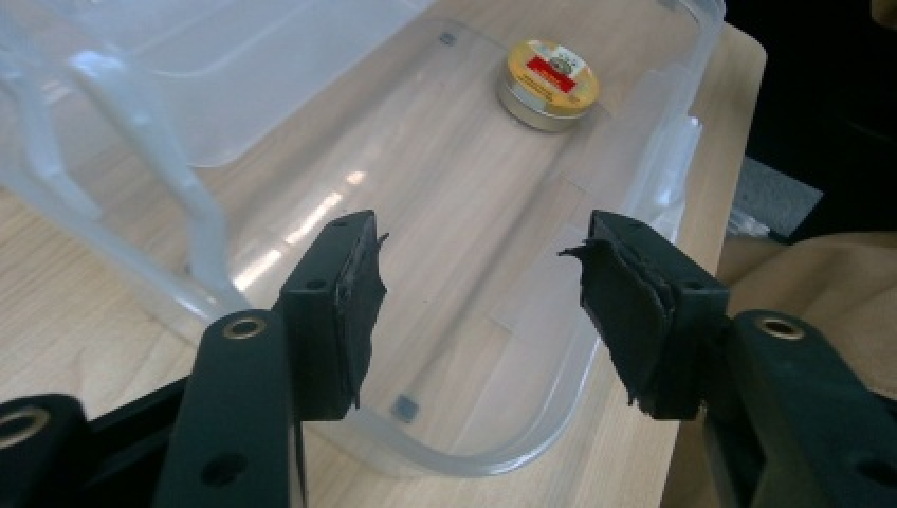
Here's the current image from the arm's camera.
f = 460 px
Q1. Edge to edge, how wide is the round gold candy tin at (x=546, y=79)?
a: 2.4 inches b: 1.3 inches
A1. a: 2.4 inches

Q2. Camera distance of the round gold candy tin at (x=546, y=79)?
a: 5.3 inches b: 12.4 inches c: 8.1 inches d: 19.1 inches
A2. b: 12.4 inches

